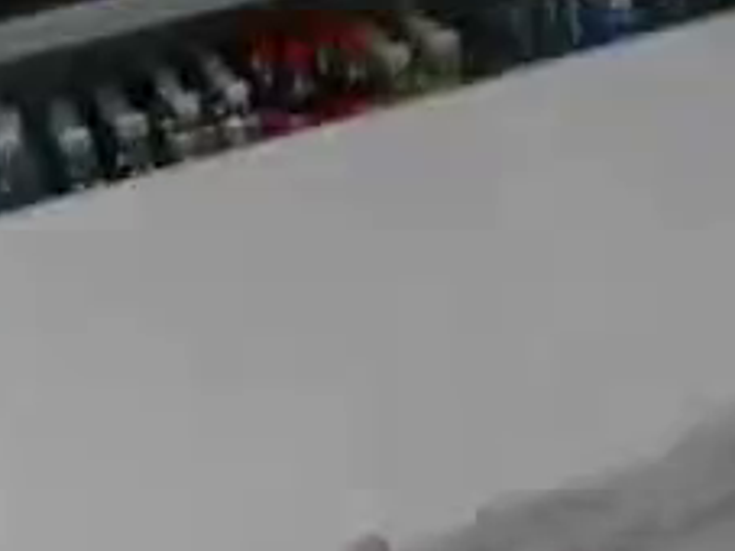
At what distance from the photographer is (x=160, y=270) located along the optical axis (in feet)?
1.572

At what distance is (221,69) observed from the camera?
143.6 cm

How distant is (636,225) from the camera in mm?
460

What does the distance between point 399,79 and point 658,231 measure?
1010 millimetres

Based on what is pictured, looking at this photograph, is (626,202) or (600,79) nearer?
(626,202)

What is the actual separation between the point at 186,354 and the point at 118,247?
113mm

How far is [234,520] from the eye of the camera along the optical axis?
32.2 centimetres

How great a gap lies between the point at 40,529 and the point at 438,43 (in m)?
1.211

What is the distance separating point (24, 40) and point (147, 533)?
1021 millimetres

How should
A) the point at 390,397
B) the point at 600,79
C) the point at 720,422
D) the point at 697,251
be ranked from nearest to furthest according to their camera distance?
the point at 720,422 < the point at 390,397 < the point at 697,251 < the point at 600,79

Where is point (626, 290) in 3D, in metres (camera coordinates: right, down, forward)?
(0.098, 0.006, 0.415)

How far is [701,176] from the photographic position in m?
0.495

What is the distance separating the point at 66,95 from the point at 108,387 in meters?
1.138

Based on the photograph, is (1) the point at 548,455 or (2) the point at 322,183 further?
(2) the point at 322,183

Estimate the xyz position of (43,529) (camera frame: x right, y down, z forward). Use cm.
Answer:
(-10.3, 8.1, 32.9)

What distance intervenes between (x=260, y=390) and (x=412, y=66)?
1.102 metres

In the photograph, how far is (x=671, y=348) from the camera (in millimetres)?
376

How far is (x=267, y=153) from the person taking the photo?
0.584m

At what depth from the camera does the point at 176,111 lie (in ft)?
4.445

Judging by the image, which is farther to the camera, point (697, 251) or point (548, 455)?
point (697, 251)

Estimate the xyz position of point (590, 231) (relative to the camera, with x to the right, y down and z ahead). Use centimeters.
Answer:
(9.3, -1.7, 46.2)

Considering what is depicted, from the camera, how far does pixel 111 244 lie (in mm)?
510

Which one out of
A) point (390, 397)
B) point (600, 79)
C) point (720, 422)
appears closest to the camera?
point (720, 422)
